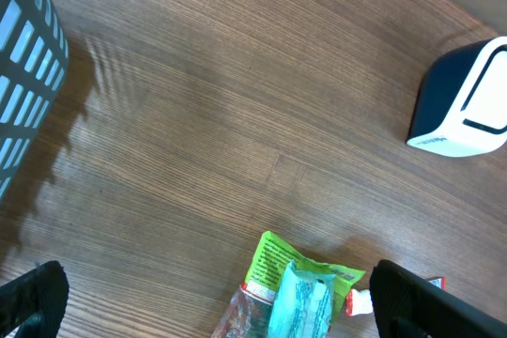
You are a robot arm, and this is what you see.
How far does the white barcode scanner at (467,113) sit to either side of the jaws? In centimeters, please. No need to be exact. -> 26 centimeters to the right
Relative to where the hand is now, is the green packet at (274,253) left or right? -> right
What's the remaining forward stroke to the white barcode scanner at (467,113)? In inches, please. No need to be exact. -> 10 inches
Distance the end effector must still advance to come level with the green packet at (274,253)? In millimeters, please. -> 191 millimeters
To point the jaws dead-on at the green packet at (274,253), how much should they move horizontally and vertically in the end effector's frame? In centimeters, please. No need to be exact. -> 6 centimeters to the right, 16 centimeters down
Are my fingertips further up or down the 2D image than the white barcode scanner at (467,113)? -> down
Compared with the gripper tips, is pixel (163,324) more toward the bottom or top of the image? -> bottom
